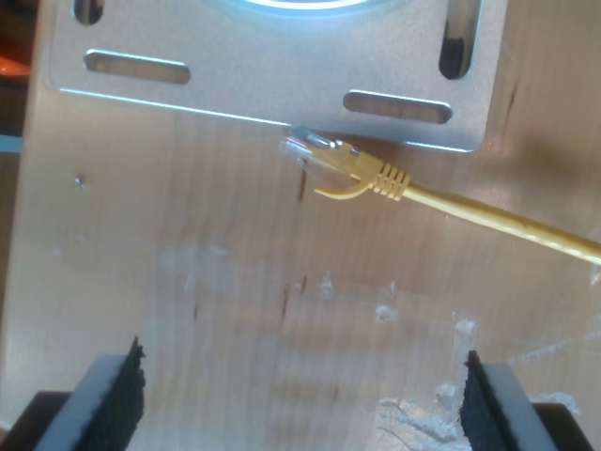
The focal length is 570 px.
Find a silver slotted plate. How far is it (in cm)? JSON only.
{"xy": [283, 76], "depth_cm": 16.3}
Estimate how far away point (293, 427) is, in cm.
18.0
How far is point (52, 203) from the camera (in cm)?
17.5
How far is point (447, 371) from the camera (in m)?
0.176
